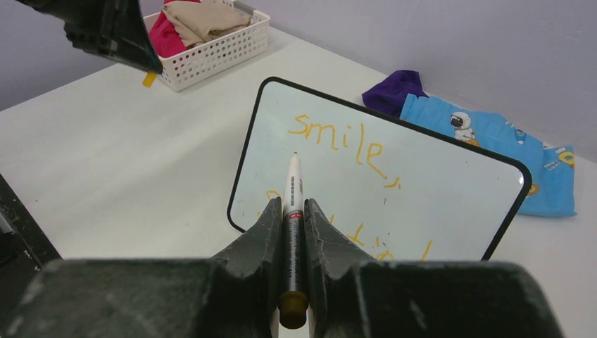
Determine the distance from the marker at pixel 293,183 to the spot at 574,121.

Straight line: 63.9 centimetres.

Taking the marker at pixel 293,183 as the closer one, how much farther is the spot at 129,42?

Looks like 19.1 centimetres.

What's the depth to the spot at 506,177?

That's 26.9 centimetres.

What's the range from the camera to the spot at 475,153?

I'd estimate 27.8 centimetres.

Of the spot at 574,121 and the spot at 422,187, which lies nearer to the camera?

The spot at 422,187 is closer.

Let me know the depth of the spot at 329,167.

About 34.6 centimetres from the camera.

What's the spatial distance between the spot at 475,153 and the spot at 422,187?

Close to 5.7 centimetres.

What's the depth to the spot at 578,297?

It's about 39.3 centimetres away.

